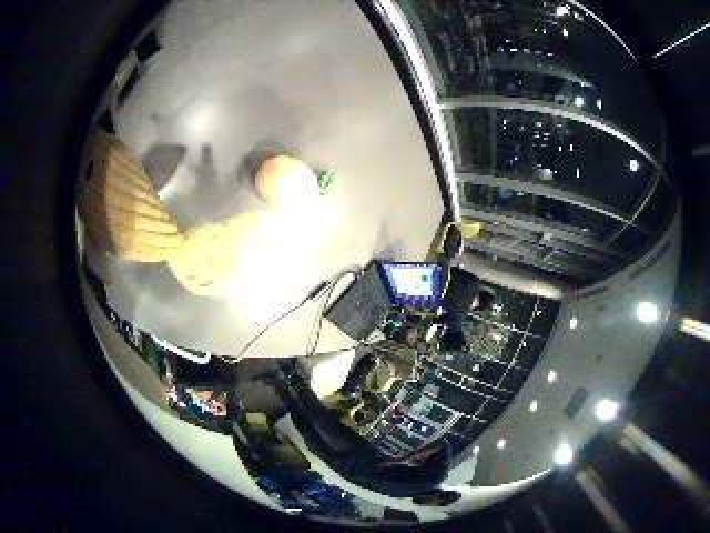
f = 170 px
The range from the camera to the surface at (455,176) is 246 cm.
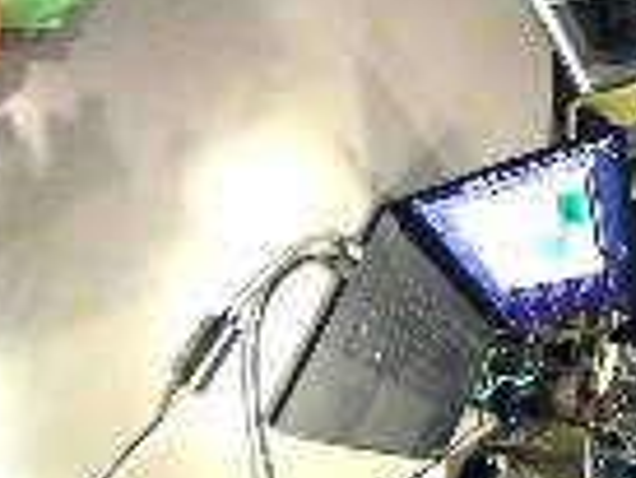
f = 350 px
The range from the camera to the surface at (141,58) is 22 cm.
